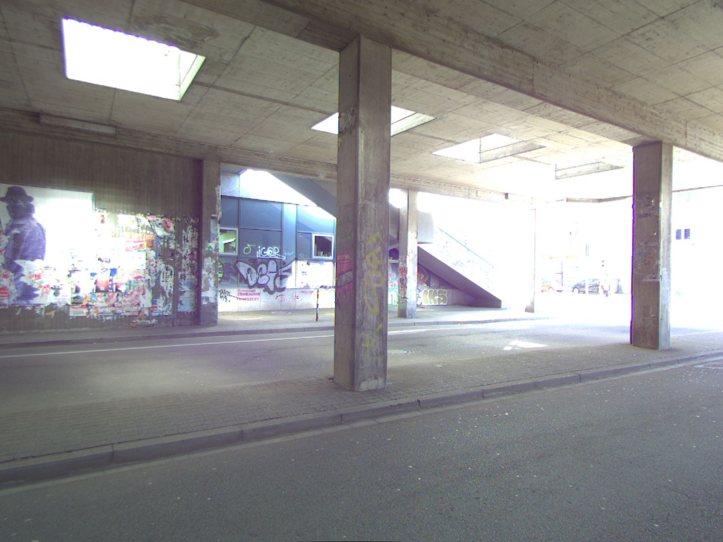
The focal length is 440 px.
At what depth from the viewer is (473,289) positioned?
21.7m

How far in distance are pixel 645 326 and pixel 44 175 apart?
13.7 m

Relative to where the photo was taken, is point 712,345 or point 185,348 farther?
point 712,345

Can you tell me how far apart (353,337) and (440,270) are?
16.2m

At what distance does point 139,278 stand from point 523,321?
11756 millimetres

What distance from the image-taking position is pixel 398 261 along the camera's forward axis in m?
16.2

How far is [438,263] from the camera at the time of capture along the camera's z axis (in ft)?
65.8

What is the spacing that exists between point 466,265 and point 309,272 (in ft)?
23.5

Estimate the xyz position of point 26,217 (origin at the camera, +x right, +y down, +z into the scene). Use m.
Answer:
(-7.79, -1.19, 10.23)

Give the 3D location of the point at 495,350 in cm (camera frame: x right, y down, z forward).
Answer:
(260, 149, 869)

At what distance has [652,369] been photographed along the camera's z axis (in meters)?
7.25

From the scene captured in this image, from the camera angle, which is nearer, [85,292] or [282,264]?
[85,292]

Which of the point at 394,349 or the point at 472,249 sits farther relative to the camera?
the point at 472,249

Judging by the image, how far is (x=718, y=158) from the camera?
10678 mm

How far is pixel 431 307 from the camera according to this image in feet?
60.5

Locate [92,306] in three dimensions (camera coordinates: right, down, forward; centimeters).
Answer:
(-668, 84, 1094)

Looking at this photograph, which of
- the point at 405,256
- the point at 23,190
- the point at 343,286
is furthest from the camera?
the point at 405,256

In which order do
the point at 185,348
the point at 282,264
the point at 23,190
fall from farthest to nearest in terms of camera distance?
the point at 282,264 > the point at 23,190 > the point at 185,348

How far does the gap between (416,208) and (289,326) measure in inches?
285

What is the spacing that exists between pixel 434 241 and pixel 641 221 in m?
10.1

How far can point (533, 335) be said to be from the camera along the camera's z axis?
10.9m

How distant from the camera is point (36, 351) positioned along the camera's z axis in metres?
8.05

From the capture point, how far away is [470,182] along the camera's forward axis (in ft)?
56.8
